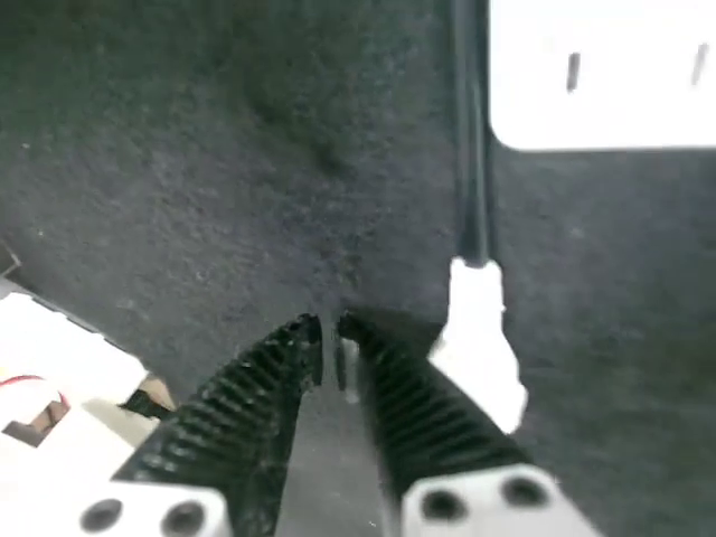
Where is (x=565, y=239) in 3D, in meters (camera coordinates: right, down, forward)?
(0.039, -0.004, 0.093)

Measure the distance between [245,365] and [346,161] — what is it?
48 millimetres

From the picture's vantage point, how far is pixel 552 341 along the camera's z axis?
4.33 inches

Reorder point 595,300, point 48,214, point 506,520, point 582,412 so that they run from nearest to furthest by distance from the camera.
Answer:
point 506,520
point 595,300
point 582,412
point 48,214

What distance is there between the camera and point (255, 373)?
0.351 ft

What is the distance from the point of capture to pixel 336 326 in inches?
5.02

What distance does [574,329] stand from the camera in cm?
10.6

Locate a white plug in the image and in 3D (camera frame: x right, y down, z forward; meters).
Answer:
[480, 337], at (0.029, 0.017, 0.114)

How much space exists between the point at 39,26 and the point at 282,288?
7.5 cm

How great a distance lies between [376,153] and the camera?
0.094 metres

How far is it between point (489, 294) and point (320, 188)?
42 millimetres

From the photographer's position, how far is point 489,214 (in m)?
0.095

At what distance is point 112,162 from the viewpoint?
0.119m

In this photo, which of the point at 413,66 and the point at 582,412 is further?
the point at 582,412

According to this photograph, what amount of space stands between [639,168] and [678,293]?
28mm

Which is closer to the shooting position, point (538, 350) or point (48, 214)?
point (538, 350)

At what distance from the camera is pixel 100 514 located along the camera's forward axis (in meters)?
0.075

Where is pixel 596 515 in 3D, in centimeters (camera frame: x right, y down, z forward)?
(7.1, 7.3, 14.6)
